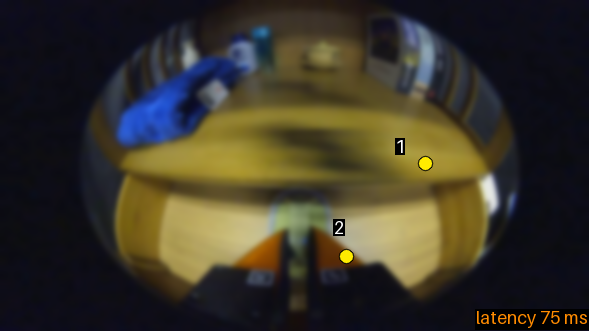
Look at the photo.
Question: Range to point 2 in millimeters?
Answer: 75

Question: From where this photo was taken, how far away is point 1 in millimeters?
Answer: 93

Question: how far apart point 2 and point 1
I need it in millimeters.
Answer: 107

